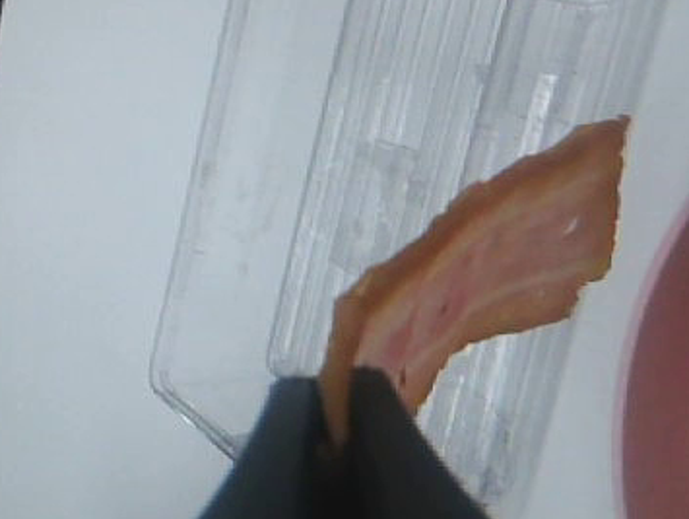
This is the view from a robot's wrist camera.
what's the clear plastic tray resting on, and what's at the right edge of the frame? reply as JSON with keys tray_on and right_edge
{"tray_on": "white surface", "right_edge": "pinkish-red round-edged object"}

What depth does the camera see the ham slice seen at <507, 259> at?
I'd estimate 130 mm.

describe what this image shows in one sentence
A dark gripper holds a strip that looks like bacon or ham over a clear, ridged plastic tray on a white surface, with part of a pinkish-red rounded object at the right.

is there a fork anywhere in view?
No, no fork in view.

